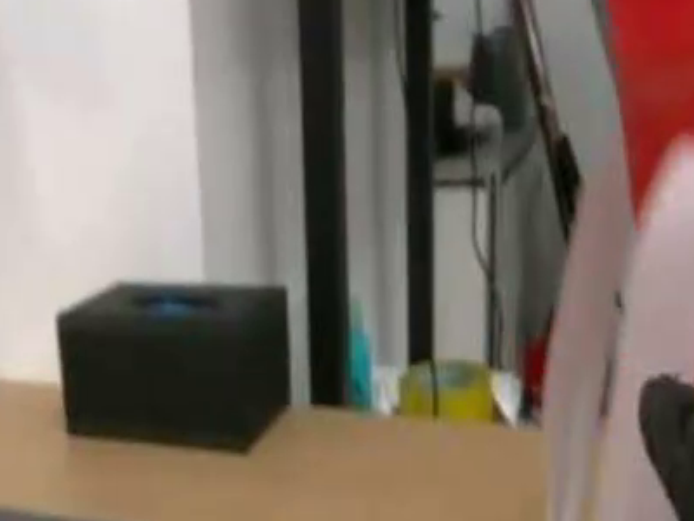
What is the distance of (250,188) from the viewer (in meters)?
1.00

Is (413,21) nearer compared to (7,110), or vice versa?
(7,110)

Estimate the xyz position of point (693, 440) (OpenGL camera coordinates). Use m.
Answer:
(0.046, -0.019, -0.121)

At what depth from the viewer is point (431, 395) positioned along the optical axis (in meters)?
1.13

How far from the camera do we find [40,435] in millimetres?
820

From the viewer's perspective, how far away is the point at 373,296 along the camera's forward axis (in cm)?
144.3

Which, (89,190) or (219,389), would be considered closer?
(219,389)

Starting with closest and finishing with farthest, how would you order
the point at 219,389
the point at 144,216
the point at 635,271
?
the point at 635,271, the point at 219,389, the point at 144,216

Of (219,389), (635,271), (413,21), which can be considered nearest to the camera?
(635,271)

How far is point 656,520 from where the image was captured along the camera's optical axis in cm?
21.4

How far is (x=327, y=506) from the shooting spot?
0.67 metres

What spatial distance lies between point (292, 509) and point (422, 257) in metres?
0.90

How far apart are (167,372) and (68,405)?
11.9cm

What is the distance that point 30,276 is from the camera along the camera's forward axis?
96.3 cm

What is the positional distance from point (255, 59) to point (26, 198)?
0.29 m

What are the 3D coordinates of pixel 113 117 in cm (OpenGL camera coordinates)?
(-25.4, 11.6, -90.5)

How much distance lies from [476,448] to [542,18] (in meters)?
2.38

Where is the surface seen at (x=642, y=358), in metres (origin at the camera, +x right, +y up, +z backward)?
(0.068, -0.018, -0.208)

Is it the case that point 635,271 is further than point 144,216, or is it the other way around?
point 144,216

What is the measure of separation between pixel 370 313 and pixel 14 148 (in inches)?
25.98

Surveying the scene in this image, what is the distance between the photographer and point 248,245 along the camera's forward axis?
100.3cm

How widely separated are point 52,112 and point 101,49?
0.08m

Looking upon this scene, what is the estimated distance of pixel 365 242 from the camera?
140.2 cm
